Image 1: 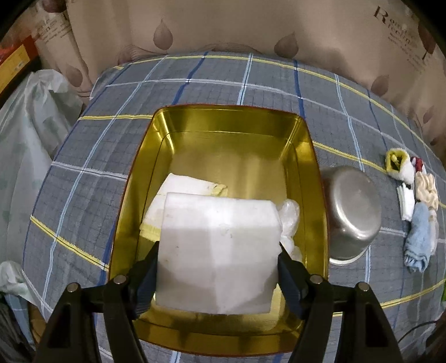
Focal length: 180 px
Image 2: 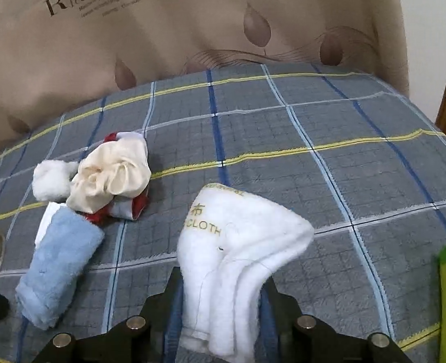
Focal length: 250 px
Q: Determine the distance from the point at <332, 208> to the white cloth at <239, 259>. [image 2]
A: Around 14.2 cm.
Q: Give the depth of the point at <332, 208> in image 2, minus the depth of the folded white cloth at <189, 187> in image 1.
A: 4.3 cm.
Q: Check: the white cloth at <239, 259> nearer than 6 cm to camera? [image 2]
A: No.
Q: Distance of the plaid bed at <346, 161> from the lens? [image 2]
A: Around 24.8 cm.
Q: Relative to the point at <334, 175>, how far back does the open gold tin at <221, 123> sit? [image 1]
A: Around 5.1 cm.
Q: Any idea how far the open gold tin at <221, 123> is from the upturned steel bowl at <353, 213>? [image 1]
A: Around 18.3 cm.
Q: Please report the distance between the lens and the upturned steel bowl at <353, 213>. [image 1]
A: Around 14.0 cm.
